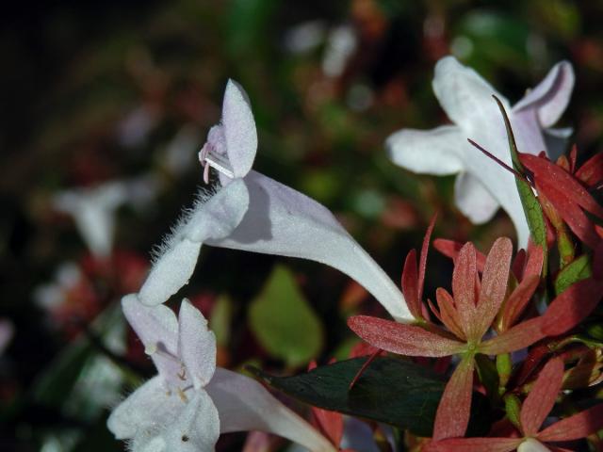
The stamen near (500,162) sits 9.0 cm from the camera.
